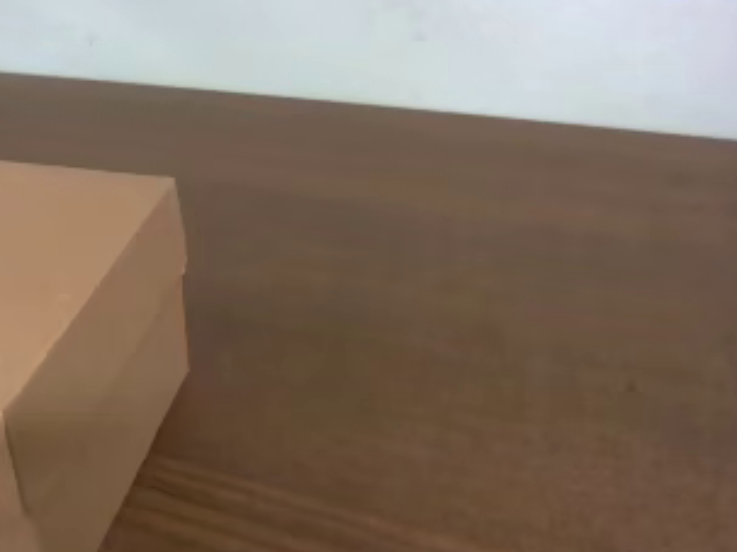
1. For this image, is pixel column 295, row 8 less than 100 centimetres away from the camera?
Yes
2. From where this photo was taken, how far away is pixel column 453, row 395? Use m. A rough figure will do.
About 0.36 metres
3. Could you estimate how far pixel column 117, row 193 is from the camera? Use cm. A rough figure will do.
About 29 centimetres
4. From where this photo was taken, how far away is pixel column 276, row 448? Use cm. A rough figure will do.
About 32 centimetres
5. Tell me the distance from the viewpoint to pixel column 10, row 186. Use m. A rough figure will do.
About 0.29 metres
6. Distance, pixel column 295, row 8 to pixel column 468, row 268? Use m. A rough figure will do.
About 0.27 metres
